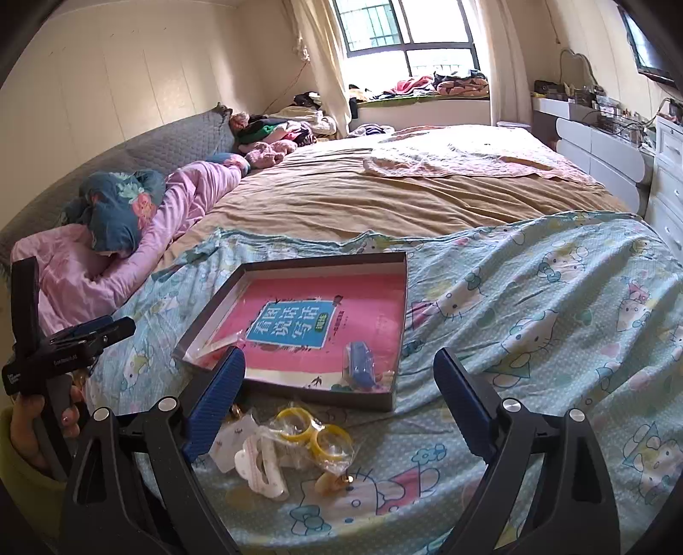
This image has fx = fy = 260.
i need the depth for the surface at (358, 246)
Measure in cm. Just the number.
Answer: 46.0
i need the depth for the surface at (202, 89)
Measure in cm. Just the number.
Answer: 167.1
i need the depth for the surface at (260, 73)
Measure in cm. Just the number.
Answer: 223.0
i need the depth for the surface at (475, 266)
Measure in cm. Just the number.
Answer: 34.9
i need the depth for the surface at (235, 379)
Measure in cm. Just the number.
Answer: 10.3
